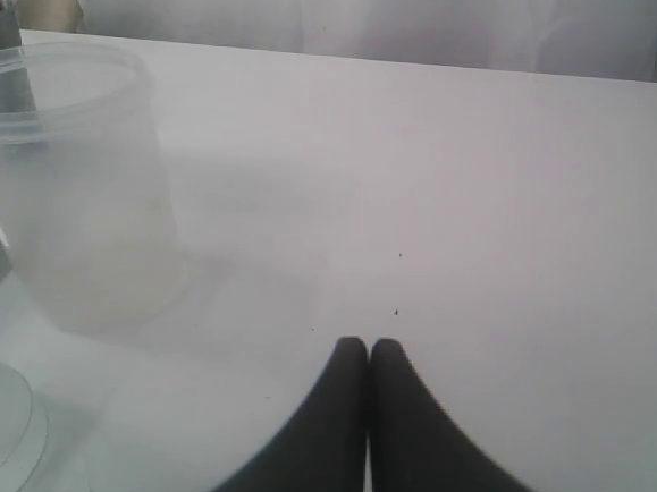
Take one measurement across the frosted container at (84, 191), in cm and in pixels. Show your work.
True span ≈ 15.6 cm
Edge pixels: (51, 45), (112, 326)
Span in the image = √((112 − 51)² + (326 − 45)²) = 288 px
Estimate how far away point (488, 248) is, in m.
0.402
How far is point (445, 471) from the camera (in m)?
0.071
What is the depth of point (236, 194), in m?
0.453
